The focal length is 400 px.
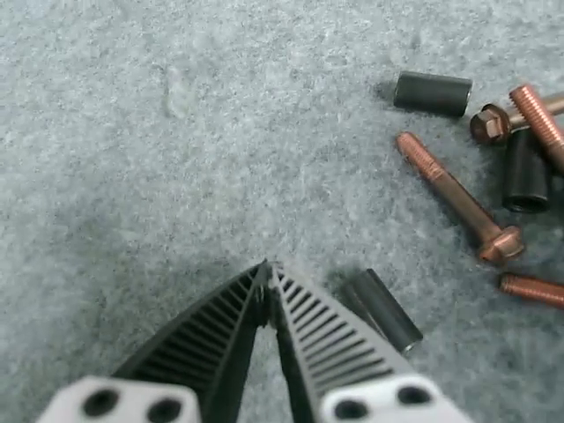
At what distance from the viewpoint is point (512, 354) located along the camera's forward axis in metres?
0.15

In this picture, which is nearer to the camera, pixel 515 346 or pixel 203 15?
pixel 515 346

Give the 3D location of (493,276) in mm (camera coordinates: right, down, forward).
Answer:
(88, 27, 165)

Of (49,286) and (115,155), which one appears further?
(115,155)

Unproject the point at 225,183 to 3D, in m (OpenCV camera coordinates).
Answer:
(-0.030, -0.015, 0.208)

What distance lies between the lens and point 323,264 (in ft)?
0.59

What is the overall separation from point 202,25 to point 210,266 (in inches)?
6.52

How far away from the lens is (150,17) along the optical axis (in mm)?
275

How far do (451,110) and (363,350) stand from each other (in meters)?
0.15

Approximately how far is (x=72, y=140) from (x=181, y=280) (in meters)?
0.12

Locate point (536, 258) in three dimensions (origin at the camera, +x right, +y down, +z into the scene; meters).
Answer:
(0.105, 0.020, 0.165)

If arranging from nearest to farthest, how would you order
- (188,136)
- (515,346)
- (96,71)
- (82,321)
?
(515,346)
(82,321)
(188,136)
(96,71)

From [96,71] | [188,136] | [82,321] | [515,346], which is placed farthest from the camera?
[96,71]

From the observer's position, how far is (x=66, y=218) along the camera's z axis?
21.7cm

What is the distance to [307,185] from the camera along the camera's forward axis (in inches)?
7.83

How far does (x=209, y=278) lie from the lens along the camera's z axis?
0.19 metres

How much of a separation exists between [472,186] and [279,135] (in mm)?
99

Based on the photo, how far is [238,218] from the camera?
19.9 cm

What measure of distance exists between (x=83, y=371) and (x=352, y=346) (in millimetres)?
146

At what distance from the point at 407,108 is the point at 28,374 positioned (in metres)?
0.23

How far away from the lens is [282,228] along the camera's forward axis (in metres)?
0.19

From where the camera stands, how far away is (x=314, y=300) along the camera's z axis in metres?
0.11
